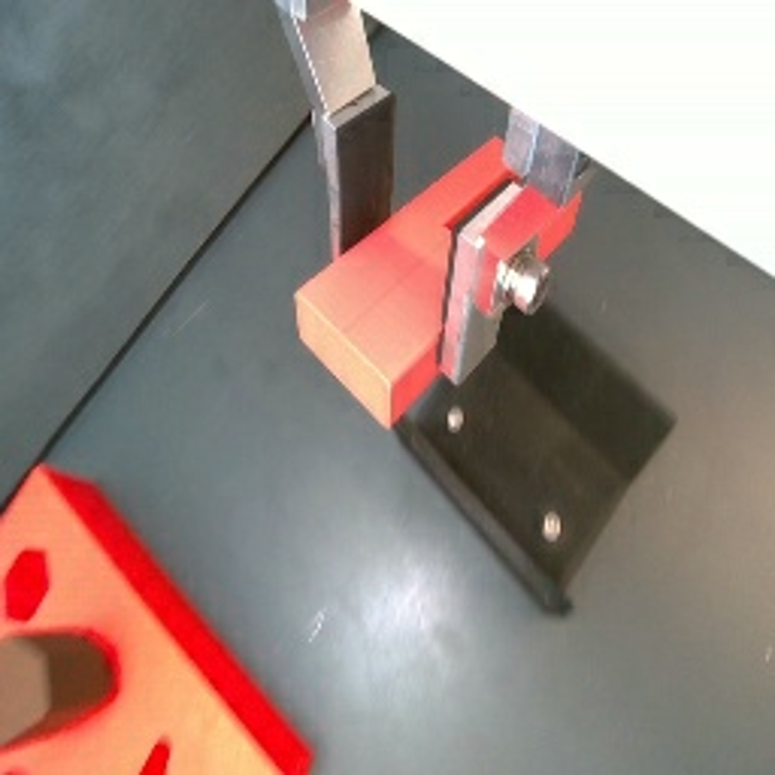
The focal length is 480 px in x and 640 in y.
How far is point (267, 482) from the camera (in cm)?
33.5
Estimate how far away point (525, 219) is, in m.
0.111
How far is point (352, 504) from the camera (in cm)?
31.9
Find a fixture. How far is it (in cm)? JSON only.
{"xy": [558, 458], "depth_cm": 29.2}
